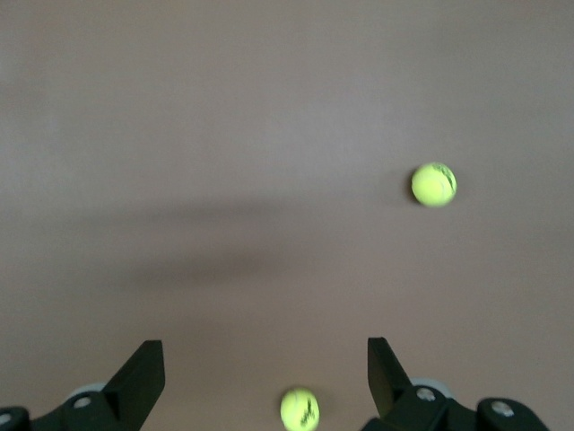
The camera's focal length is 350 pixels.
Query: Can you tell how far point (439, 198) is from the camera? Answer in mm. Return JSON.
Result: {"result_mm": 550}
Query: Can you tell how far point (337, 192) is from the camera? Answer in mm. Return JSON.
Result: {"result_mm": 592}
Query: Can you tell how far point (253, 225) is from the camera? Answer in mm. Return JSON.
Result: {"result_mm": 598}
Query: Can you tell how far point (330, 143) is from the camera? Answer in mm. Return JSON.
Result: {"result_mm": 580}
